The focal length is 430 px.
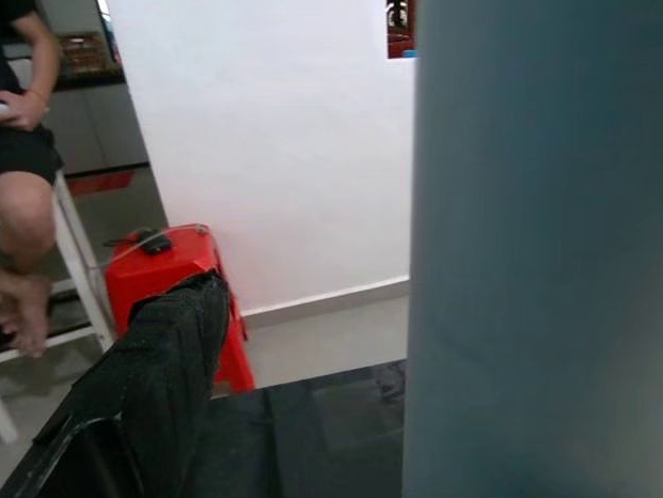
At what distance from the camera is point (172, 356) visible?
0.072m

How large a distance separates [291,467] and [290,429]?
0.029 m

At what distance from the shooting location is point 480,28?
0.063 metres

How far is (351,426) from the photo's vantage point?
299 mm

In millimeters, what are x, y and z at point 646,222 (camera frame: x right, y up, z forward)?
(34, 3, 46)

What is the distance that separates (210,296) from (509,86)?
0.070 m

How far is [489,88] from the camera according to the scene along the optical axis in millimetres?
64

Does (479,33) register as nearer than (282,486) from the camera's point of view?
Yes

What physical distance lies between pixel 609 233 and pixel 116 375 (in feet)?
0.226

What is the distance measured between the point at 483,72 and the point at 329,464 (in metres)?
0.269

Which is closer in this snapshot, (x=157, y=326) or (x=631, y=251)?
(x=631, y=251)

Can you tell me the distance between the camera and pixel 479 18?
0.207 feet

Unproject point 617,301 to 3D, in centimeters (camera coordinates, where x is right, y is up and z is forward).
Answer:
(3.2, -0.6, 4.9)

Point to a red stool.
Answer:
[178,273]

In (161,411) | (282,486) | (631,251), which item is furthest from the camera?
(282,486)

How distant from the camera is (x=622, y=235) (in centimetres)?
4.6

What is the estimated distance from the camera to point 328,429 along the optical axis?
0.299 m

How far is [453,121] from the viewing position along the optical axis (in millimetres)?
70
